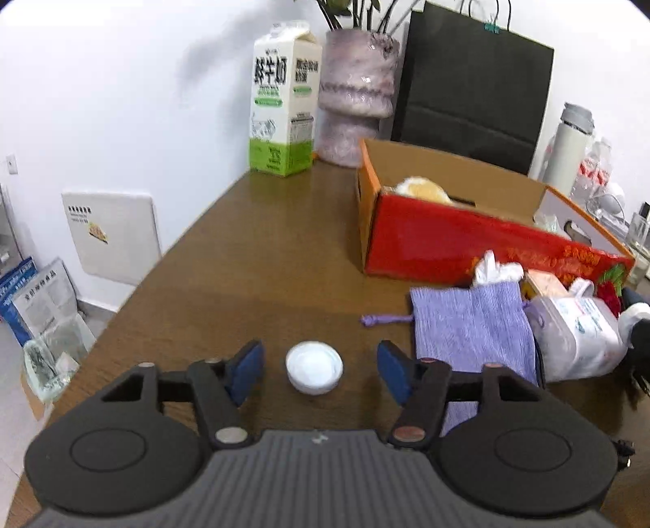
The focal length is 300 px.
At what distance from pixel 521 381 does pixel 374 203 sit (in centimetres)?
15.9

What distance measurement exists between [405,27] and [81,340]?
1.080 m

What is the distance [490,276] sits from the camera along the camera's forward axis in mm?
208

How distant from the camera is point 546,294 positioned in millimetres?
195

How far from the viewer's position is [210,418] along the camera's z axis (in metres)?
0.064

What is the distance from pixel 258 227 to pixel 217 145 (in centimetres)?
42.8

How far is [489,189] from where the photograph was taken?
406 mm

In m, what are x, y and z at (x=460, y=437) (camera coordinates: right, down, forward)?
(0.030, 0.035, 0.053)

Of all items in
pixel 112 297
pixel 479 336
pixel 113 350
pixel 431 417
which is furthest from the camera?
pixel 112 297

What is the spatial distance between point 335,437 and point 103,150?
901mm

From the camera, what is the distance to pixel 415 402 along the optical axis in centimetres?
7.2

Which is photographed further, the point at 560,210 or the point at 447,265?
the point at 560,210

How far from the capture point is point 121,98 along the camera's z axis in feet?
1.764

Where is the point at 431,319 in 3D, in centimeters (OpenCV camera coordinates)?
(7.5, 3.3, 19.5)

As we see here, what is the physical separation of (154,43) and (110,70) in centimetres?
15.5

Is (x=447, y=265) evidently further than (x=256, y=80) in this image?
No

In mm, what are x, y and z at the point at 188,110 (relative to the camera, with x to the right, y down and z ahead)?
(-296, -358, 559)

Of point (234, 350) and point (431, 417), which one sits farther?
point (234, 350)

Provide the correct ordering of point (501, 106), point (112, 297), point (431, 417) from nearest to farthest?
point (431, 417) → point (501, 106) → point (112, 297)

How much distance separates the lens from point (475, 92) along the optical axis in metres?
0.388

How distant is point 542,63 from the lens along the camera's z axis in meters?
0.317

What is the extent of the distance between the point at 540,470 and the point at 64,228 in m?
1.241

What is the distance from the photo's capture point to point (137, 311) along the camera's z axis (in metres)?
0.182
